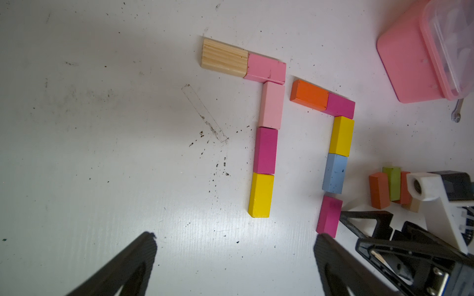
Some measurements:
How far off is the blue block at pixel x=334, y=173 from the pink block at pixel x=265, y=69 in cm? 19.2 cm.
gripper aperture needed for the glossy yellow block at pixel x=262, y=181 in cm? 3.1 cm.
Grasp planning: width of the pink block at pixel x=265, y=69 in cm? 3.3 cm.
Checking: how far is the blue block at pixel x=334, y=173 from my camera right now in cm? 27.4 cm.
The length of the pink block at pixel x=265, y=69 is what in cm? 5.8 cm.
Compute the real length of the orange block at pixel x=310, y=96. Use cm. 6.3 cm.
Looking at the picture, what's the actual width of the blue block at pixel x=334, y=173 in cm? 3.3 cm.
